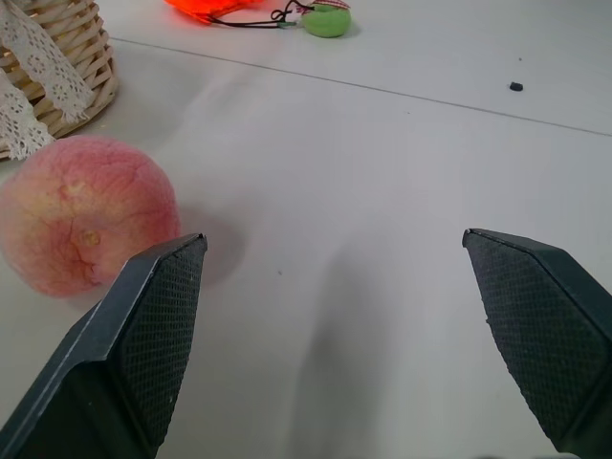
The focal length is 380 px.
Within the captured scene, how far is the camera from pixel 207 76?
30.0 centimetres

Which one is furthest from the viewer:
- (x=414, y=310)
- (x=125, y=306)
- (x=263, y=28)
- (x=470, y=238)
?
(x=263, y=28)

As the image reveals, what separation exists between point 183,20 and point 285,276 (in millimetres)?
333

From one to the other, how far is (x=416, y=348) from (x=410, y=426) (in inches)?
1.17

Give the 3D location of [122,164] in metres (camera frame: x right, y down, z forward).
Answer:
(-0.066, -0.024, 0.138)

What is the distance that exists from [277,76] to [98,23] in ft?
0.425

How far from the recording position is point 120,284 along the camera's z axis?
0.069 metres

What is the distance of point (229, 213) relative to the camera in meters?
0.199

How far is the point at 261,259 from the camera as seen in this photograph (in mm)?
178

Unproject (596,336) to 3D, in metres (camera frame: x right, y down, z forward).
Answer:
(0.046, 0.017, 0.058)

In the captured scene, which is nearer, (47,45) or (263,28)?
(47,45)

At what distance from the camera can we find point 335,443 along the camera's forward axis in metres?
0.124

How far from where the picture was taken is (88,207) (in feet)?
0.427

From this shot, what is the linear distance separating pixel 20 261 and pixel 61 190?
0.096ft

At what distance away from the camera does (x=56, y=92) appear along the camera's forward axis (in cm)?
21.6

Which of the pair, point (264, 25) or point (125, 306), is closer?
point (125, 306)

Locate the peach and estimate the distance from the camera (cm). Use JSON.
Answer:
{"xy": [85, 215], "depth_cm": 13.0}

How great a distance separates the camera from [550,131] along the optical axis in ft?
0.835
